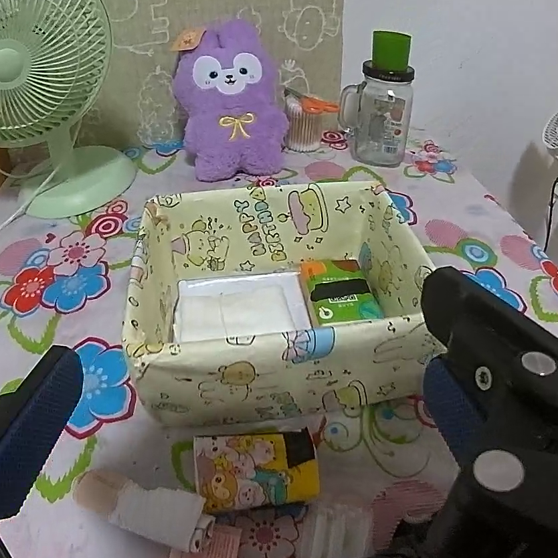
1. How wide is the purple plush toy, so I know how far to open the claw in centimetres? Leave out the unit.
12.1
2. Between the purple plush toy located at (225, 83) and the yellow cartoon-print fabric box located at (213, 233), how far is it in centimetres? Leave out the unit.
25.4
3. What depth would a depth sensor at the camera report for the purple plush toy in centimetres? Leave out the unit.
50.6
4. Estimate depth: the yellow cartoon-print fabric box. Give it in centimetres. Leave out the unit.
34.2
